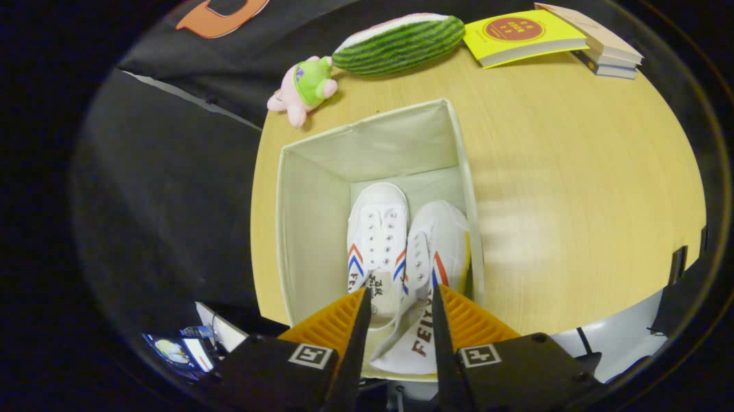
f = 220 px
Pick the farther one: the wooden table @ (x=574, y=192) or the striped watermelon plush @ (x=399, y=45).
striped watermelon plush
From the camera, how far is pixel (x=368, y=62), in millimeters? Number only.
348
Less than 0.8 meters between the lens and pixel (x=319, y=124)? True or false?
true
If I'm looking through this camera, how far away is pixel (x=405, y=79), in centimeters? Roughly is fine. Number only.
36
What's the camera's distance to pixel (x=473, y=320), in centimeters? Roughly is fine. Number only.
9
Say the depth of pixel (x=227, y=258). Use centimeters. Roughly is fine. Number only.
74
